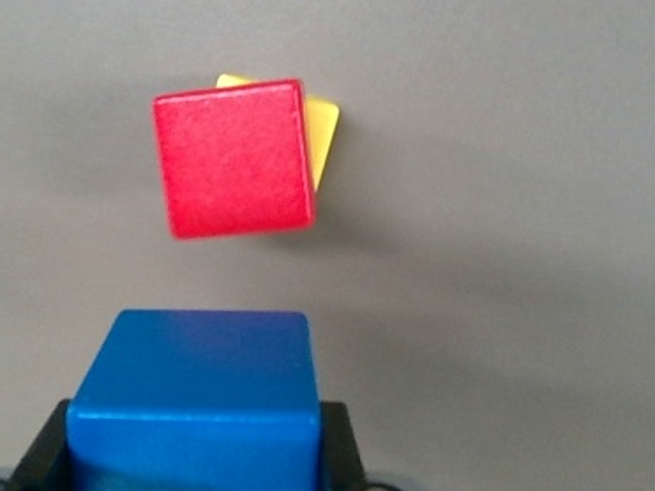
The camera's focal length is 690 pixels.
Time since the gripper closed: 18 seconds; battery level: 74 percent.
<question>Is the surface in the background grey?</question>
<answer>Yes, it is grey.</answer>
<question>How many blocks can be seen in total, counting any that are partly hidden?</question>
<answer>Three blocks</answer>
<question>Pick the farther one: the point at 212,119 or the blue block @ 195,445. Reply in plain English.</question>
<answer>The point at 212,119, I'd say.</answer>
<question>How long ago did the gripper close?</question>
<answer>18 seconds</answer>
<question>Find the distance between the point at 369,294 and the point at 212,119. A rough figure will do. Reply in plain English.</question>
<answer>Estimated: 0.15m.</answer>
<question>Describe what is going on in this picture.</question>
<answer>A black gripper at the bottom of the view is holding a blue block. Ahead of it, a red block sits over a yellow one that is mostly hidden, on a plain grey surface.</answer>
